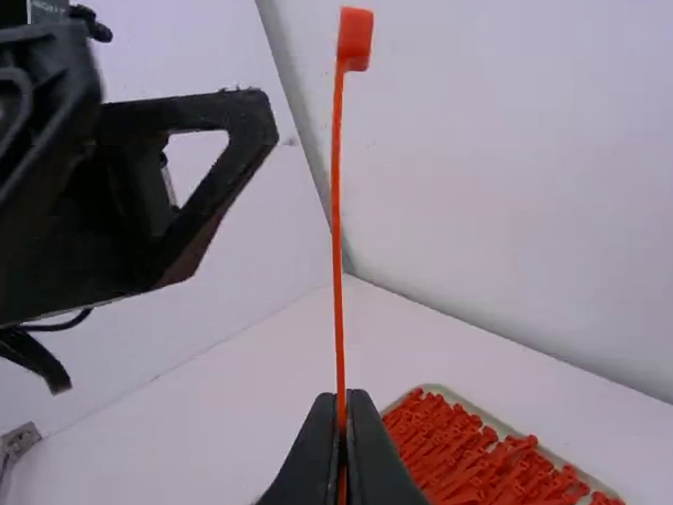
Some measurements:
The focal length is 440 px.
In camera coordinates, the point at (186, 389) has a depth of 72.8cm.
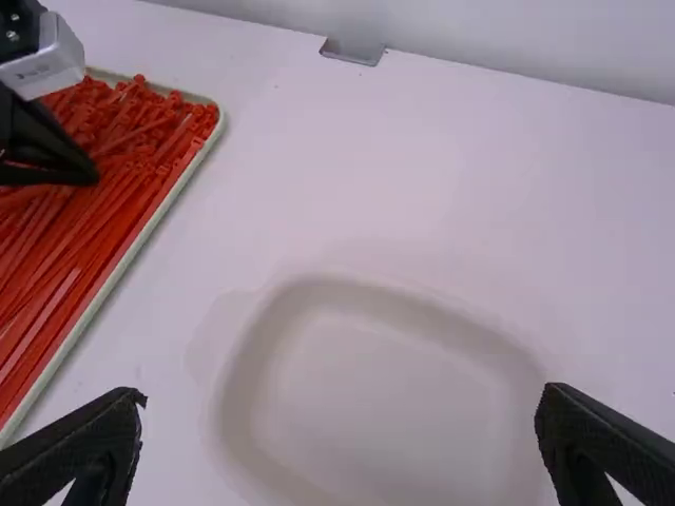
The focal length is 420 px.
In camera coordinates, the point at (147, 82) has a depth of 40.7cm.
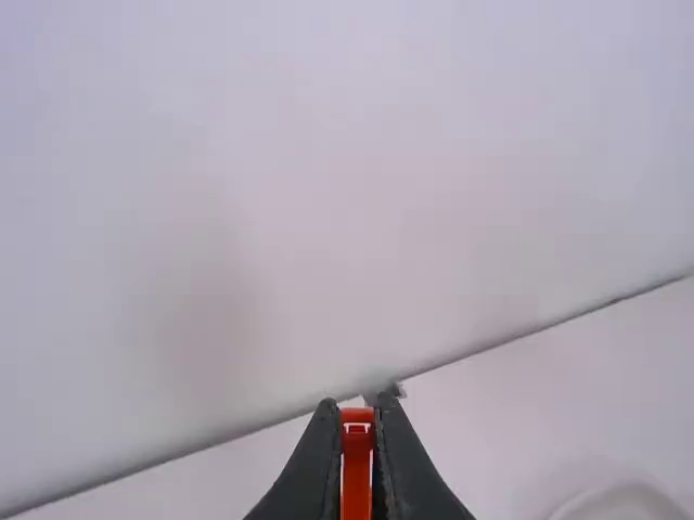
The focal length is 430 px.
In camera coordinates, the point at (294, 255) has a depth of 51.1cm.
